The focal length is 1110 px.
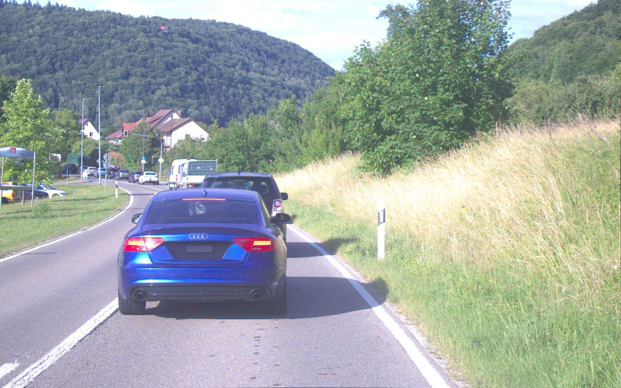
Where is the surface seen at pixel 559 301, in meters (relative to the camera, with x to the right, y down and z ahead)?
(2.44, 1.08, 10.76)

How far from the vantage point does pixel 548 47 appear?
4102 cm

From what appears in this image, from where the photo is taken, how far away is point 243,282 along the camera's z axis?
1105 cm

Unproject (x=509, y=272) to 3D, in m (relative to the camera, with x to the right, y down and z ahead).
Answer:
(2.56, 1.05, 14.14)

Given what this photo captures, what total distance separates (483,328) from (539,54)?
31840 mm

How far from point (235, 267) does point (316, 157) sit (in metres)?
63.2

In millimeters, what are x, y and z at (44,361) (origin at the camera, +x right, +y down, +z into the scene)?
(-2153, 1394, 9042)

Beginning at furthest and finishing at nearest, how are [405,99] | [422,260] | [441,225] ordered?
[405,99]
[441,225]
[422,260]

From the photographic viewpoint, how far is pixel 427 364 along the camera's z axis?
9.12 metres

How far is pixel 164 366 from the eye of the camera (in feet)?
29.2

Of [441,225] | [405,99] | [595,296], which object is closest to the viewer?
[595,296]

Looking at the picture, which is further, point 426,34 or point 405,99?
point 405,99

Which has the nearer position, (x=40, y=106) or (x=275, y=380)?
(x=275, y=380)

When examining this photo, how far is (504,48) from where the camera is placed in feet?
131

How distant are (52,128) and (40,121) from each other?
1.83 meters

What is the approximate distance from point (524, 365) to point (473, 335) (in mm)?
1573

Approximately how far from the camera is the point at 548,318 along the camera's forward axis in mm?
10311

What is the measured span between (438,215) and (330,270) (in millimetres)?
5451

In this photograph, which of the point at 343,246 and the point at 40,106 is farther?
the point at 40,106

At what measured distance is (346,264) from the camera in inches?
773

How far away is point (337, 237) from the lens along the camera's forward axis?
25946 mm

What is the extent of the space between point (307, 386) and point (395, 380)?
77cm

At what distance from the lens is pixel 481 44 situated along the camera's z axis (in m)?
39.7
